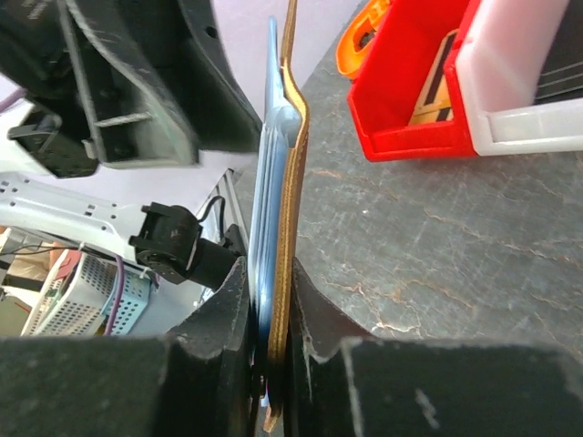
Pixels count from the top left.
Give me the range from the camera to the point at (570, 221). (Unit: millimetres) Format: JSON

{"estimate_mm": 243}

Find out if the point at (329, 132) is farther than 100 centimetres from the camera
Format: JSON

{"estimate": false}

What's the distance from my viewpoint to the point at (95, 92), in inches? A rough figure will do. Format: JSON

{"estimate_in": 8}

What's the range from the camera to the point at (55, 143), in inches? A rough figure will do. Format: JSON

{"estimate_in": 12}

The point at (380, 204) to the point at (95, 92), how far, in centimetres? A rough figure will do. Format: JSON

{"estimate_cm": 27}

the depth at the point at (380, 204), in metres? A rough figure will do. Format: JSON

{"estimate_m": 0.39}

